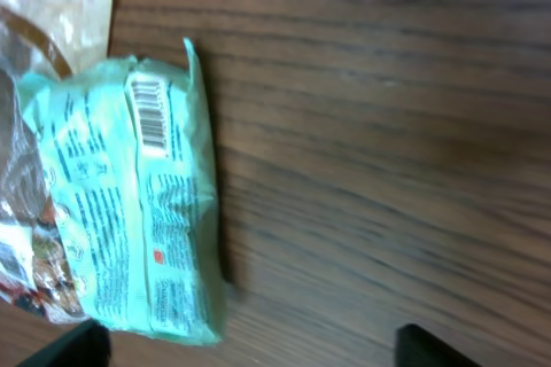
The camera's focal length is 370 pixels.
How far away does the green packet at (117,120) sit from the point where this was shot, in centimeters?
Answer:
About 13.5 centimeters.
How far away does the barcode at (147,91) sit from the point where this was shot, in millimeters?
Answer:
Somewhere near 129 millimeters.
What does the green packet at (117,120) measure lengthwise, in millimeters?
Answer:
I'd put the green packet at (117,120) at 117 millimeters.
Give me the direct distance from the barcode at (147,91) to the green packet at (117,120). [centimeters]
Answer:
It comes to 1.7 centimeters.
